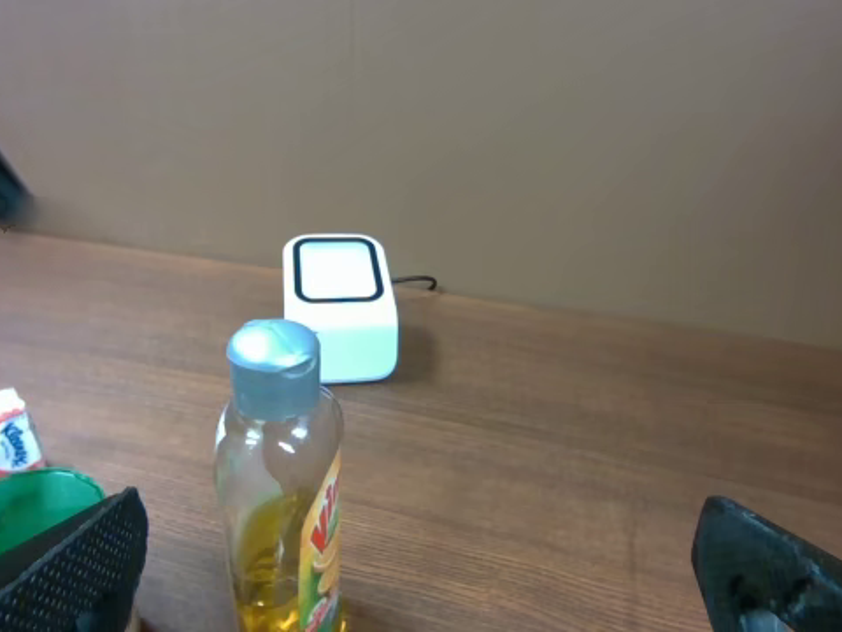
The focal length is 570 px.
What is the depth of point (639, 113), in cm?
52.9
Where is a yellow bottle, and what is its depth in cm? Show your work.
Pixel: (279, 432)
Edges: (216, 477), (337, 475)
Size in the image = sqrt((337 - 216)^2 + (477 - 475)^2) = 121 px
True size ≈ 4.3 cm
Depth = focal length * true size / size in the image = 570 * 4.3 / 121 = 20.3 cm
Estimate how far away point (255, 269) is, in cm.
66.7
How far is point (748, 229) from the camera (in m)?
0.552
